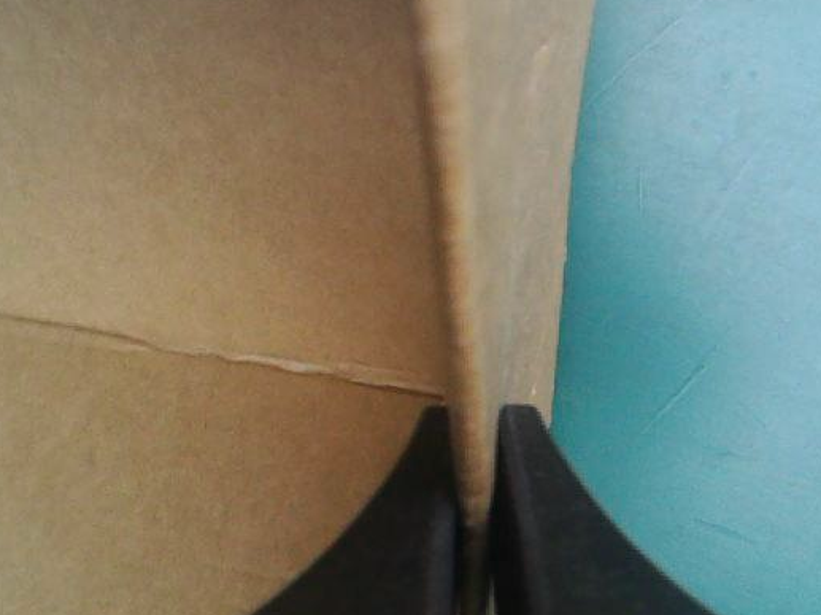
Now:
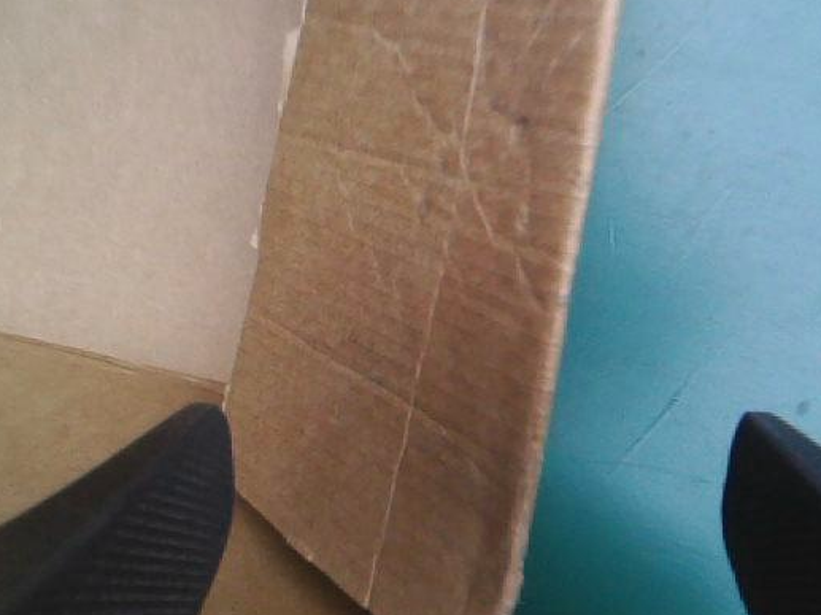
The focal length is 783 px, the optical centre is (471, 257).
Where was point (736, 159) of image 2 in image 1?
[778, 104]
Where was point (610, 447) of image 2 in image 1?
[629, 414]
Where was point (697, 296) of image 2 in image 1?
[730, 253]
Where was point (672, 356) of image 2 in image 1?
[700, 318]
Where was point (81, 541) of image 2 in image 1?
on the gripper
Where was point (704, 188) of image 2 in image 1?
[742, 135]
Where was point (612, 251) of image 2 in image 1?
[638, 203]
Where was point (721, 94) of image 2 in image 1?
[765, 32]
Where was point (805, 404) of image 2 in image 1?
out of view
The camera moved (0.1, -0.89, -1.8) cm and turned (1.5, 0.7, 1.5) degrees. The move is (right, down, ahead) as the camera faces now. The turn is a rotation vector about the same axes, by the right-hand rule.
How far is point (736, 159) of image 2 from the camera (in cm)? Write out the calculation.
In image 1: (778, 104)
Lens distortion: small
With the camera's turn undone = (778, 104) rotated by (-1.5, -0.7, -1.5) degrees = (762, 118)
Shift in y = 118 − 159 = -41 px
Pixels from centre = 118 − 257 = -139 px
Depth = (focal length × move down − pixels from centre × move ahead) ÷ shift = (783 × (-0.89) − (-139) × (-1.8)) ÷ (-41) = (-696.87 − 250.2) ÷ (-41) = -947.07 ÷ (-41) = 23.1 cm
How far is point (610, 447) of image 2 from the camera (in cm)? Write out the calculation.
In image 1: (629, 414)
Lens distortion: small
With the camera's turn undone = (629, 414) rotated by (-1.5, -0.7, -1.5) degrees = (624, 431)
Shift in y = 431 − 447 = -16 px
Pixels from centre = 431 − 257 = 174 px
Depth = (focal length × move down − pixels from centre × move ahead) ÷ shift = (783 × (-0.89) − 174 × (-1.8)) ÷ (-16) = (-696.87 − (-313.2)) ÷ (-16) = -383.67 ÷ (-16) = 24.0 cm
